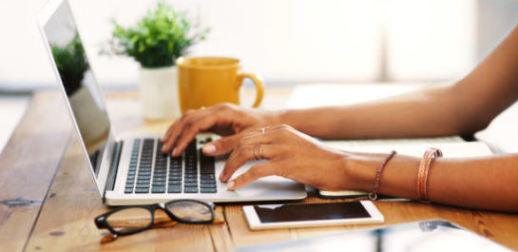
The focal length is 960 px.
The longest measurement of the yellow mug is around 12.1cm.
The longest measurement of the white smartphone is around 14.1cm.
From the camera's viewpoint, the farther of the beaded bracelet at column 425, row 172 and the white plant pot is the white plant pot.
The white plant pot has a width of 5.6cm.
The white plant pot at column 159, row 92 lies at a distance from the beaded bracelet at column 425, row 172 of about 52.6cm.
